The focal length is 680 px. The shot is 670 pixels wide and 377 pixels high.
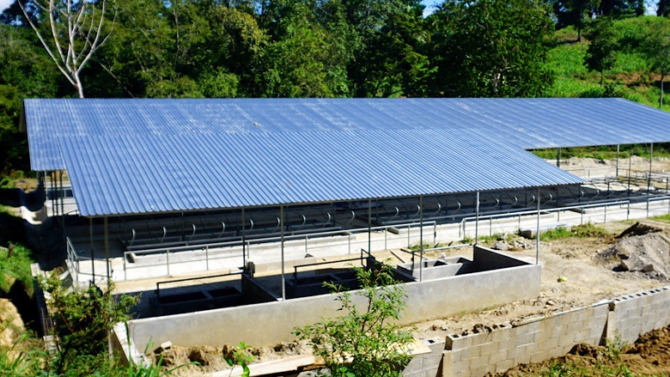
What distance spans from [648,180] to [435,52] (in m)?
19.9

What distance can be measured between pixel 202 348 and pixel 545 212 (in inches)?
646

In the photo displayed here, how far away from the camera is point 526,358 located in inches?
505

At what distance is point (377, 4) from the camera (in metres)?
60.7

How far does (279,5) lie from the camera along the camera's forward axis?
4788 centimetres

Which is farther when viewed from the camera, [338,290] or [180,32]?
[180,32]

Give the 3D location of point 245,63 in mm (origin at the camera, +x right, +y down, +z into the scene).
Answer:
(-5800, -8114, 44417)

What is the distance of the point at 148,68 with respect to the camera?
43640 mm

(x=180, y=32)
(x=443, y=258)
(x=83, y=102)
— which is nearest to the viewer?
(x=443, y=258)

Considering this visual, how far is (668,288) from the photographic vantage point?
1457cm

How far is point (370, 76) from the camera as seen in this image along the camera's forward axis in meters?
49.0

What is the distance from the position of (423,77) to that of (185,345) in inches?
1448

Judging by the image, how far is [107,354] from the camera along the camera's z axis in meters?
11.0

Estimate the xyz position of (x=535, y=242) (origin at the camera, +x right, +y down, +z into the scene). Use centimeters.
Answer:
(661, 178, 2193)

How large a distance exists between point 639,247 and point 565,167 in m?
18.5

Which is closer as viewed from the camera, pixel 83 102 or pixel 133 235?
pixel 133 235

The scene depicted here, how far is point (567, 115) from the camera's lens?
3070 cm

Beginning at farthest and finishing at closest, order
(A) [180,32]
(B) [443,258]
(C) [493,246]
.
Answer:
(A) [180,32]
(C) [493,246]
(B) [443,258]

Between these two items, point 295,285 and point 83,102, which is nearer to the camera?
point 295,285

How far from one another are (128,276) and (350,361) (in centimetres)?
1002

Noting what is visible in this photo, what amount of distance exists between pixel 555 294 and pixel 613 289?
160 cm

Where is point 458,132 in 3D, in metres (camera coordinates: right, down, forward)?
(4.29, -1.94, 23.27)

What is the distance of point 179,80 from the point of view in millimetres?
41673
